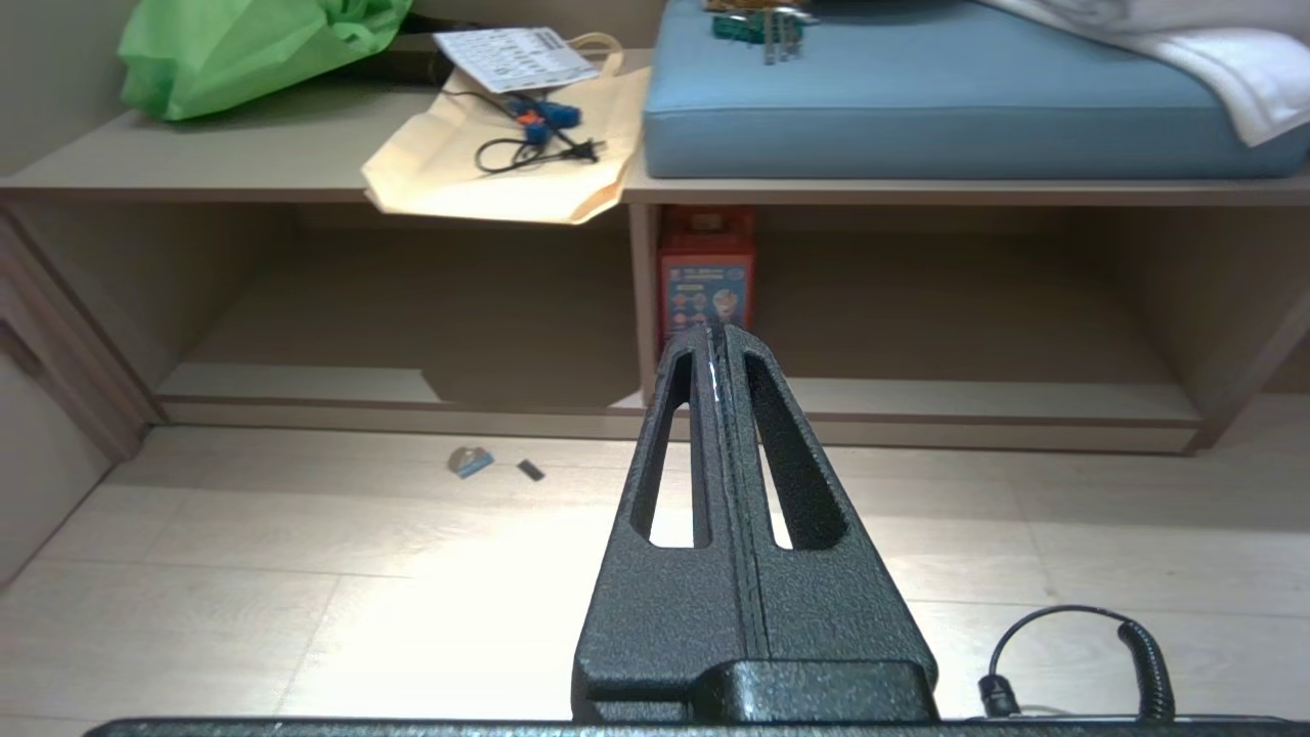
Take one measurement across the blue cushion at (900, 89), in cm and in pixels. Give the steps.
True span: about 58.9 cm
Edges: (650, 89), (1209, 89)
Span in pixels = 1209 - 650 = 559 px
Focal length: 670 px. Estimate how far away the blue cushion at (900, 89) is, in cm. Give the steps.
Distance = focal length * true span / span in pixels = 670 * 58.9 / 559 = 70.6 cm
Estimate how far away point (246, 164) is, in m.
0.849
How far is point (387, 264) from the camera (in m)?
1.270
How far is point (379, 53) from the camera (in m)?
1.012
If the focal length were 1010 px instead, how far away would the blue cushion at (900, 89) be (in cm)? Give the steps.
Distance = focal length * true span / span in pixels = 1010 * 58.9 / 559 = 106.4 cm
